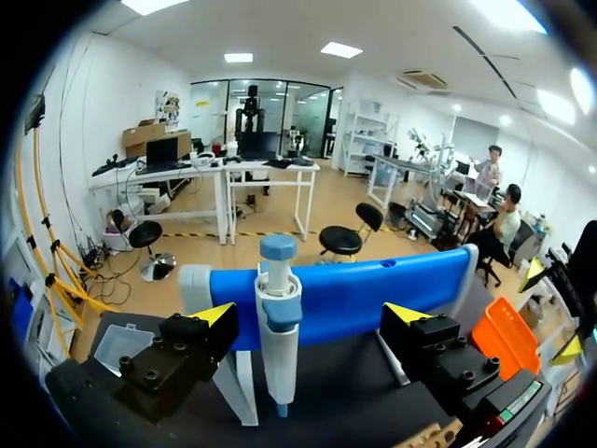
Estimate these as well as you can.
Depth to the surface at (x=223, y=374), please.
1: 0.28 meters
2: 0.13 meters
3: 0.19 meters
2
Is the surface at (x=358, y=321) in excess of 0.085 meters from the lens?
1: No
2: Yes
2
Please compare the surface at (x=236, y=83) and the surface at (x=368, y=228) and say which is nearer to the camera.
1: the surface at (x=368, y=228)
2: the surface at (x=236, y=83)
1
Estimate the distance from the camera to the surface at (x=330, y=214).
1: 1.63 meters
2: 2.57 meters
2
